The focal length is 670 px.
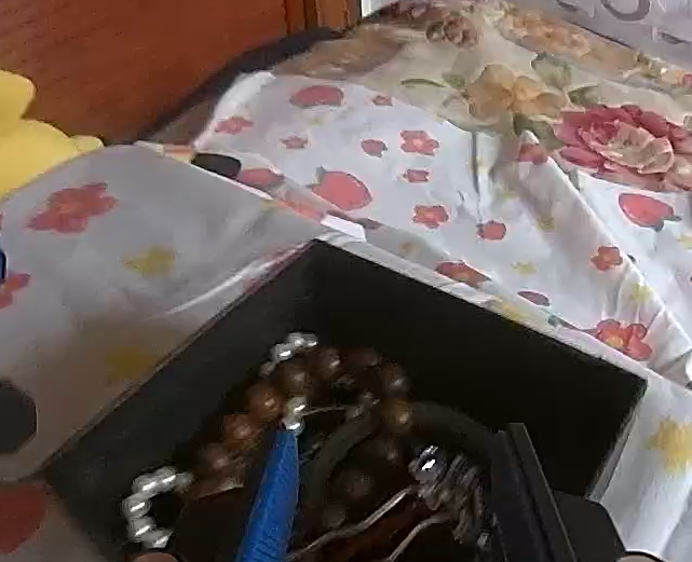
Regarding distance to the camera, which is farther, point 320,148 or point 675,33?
point 675,33

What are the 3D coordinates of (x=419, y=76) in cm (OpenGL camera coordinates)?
(11.5, 32.9, -102.7)

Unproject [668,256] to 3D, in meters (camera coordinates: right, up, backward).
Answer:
(0.366, 0.029, -0.695)

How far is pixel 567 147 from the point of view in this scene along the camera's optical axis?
884 millimetres

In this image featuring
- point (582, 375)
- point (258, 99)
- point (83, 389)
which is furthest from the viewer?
point (258, 99)

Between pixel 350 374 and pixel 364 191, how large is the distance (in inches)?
23.65

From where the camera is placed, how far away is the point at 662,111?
980 millimetres

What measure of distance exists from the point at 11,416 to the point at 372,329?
13.6 centimetres

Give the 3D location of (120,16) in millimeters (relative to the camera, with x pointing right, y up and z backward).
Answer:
(-347, 398, -912)

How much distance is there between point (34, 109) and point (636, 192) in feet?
2.735

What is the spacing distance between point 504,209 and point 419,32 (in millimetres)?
517

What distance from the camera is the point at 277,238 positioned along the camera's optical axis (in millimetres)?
336

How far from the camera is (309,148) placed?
854 mm

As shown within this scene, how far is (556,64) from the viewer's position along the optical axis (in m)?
1.083

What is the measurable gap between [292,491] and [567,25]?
128.5 cm

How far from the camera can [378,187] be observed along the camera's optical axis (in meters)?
0.825

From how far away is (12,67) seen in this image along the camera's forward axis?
794 mm

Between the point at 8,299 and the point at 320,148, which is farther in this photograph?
the point at 320,148

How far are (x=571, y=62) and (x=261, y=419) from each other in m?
1.064

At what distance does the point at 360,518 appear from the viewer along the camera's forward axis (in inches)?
7.33

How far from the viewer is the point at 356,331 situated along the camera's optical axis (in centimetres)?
23.8

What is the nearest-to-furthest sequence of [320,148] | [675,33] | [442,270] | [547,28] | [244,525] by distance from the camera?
[244,525]
[442,270]
[320,148]
[547,28]
[675,33]

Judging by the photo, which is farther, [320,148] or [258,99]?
[258,99]
